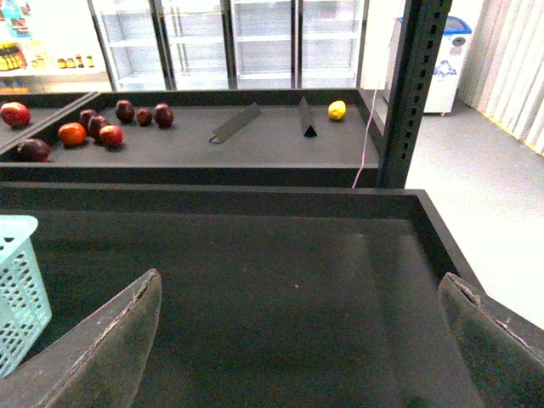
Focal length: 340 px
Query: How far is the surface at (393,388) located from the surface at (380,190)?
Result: 434 millimetres
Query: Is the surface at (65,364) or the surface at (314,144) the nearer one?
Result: the surface at (65,364)
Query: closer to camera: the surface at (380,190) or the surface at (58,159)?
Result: the surface at (380,190)
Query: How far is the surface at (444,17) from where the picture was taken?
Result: 578 millimetres
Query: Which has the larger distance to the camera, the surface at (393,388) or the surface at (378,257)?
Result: the surface at (378,257)
